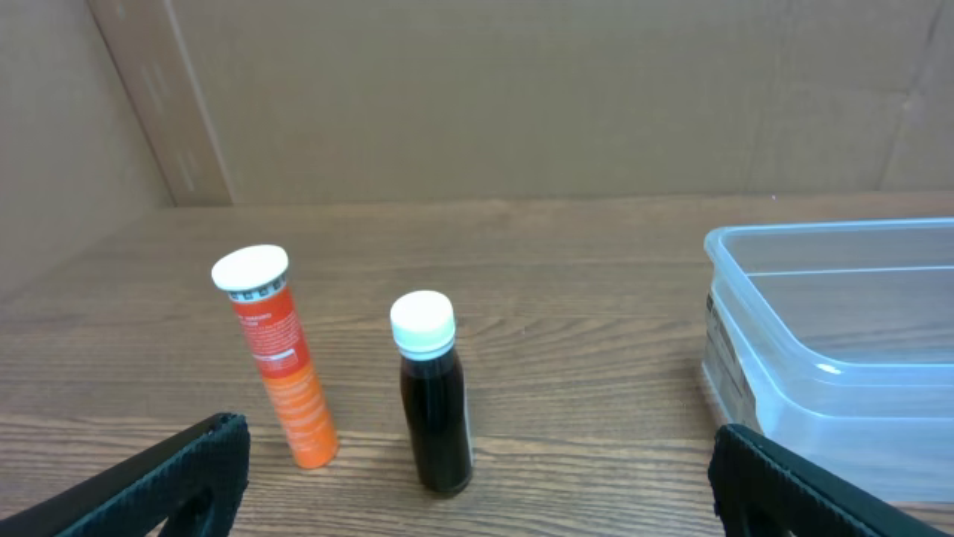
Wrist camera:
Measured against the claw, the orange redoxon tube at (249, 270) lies left.
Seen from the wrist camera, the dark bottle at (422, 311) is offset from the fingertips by 26 mm left.
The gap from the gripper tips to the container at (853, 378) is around 184 mm.
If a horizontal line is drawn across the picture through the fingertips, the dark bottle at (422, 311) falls above it.
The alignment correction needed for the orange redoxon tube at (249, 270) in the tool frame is 106 mm left and 27 mm down.
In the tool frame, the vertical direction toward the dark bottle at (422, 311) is down.
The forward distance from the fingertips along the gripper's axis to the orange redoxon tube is 129 mm.
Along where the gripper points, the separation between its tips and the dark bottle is 125 mm.
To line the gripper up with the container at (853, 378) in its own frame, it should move 153 mm right and 54 mm down.
